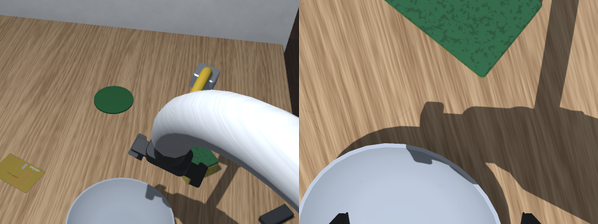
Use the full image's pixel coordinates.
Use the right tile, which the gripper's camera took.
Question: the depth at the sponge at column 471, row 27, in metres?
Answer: 0.201

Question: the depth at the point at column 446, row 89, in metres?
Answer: 0.241

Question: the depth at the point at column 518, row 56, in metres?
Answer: 0.232

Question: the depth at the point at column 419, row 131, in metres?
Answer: 0.247

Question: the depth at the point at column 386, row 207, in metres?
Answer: 0.253

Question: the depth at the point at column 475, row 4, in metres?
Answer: 0.199

